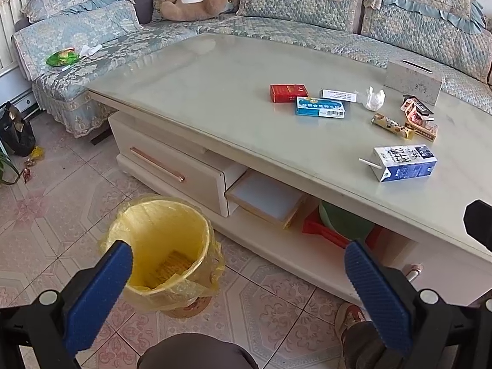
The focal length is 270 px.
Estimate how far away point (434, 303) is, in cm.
5.9
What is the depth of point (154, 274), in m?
0.735
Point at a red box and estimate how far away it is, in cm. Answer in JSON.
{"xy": [288, 93], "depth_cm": 63.2}
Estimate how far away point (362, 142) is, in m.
0.512
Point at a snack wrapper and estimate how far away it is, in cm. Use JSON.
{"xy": [391, 126], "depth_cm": 52.7}
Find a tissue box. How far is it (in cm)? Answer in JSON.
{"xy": [413, 81], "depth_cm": 65.2}
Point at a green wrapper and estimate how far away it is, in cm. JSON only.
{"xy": [62, 58], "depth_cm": 119.6}
